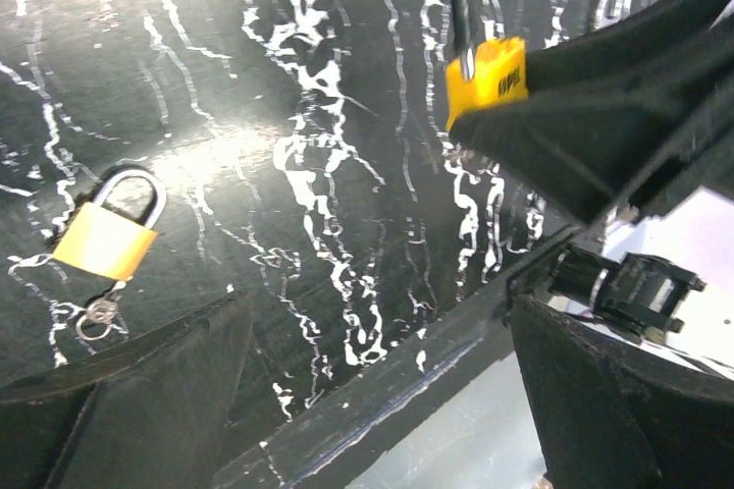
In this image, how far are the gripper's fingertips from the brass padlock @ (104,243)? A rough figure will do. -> I'd put it at 15 cm.
